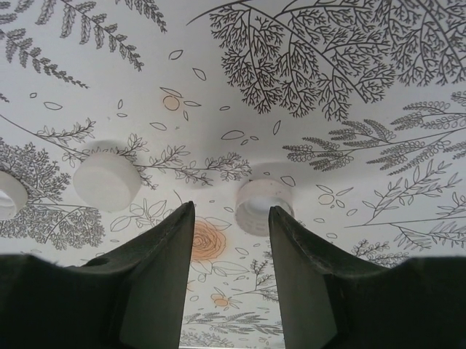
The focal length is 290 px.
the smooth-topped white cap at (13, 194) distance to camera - 16.3 centimetres
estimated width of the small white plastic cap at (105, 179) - 3.1 centimetres
